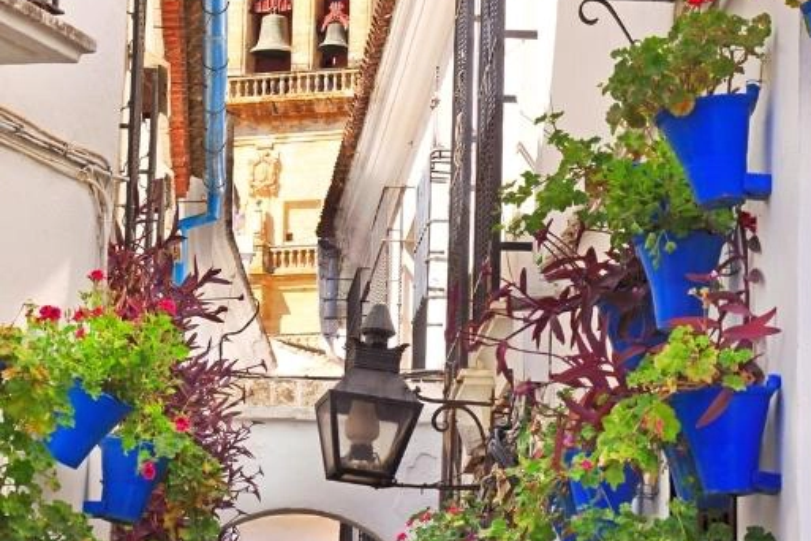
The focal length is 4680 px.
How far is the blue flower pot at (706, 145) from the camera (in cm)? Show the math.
Edges: (706, 95), (722, 205)
True size ≈ 23.6 cm
Size in pixels = sqrt((722 - 706)^2 + (205 - 95)^2) = 111 px
Distance from the camera = focal length * true size / size in pixels = 4680 * 23.6 / 111 = 995.0 cm
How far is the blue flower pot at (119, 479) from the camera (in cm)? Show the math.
Edges: (136, 446), (109, 522)
True size ≈ 26.1 cm
Size in pixels = sqrt((136 - 109)^2 + (522 - 446)^2) = 81 px
Distance from the camera = focal length * true size / size in pixels = 4680 * 26.1 / 81 = 1508.0 cm
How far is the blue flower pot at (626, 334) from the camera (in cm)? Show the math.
Edges: (607, 301), (632, 369)
True size ≈ 18.1 cm
Size in pixels = sqrt((632 - 607)^2 + (369 - 301)^2) = 72 px
Distance from the camera = focal length * true size / size in pixels = 4680 * 18.1 / 72 = 1176.5 cm
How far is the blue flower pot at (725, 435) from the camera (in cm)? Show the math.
Edges: (771, 374), (770, 492)
True size ≈ 24.3 cm
Size in pixels = sqrt((771 - 770)^2 + (492 - 374)^2) = 118 px
Distance from the camera = focal length * true size / size in pixels = 4680 * 24.3 / 118 = 963.8 cm
